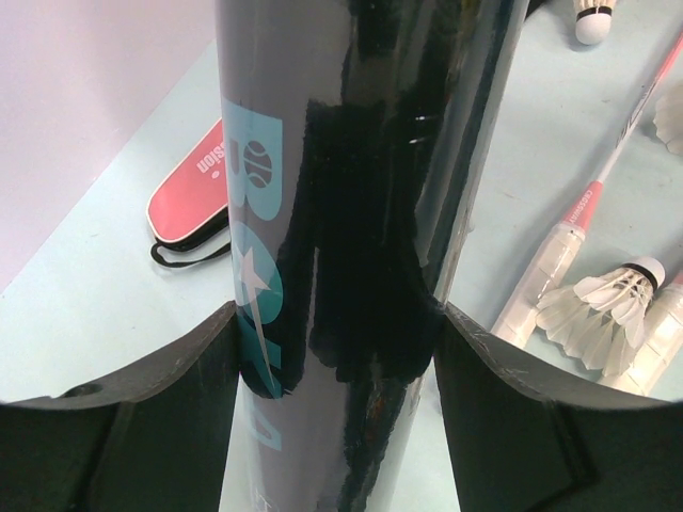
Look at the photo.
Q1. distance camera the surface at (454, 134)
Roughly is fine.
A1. ~9 centimetres

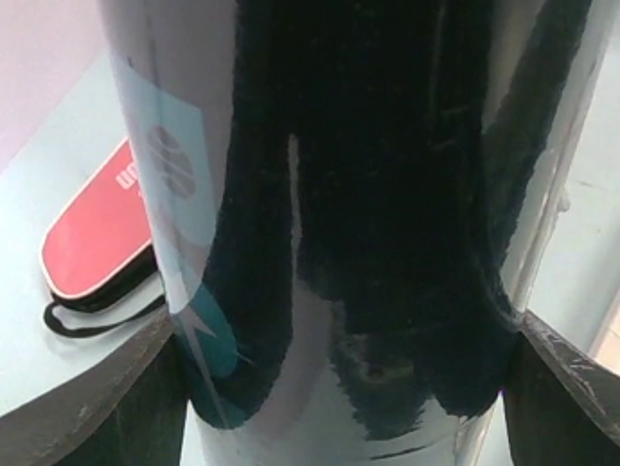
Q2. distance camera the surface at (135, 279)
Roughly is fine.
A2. ~50 centimetres

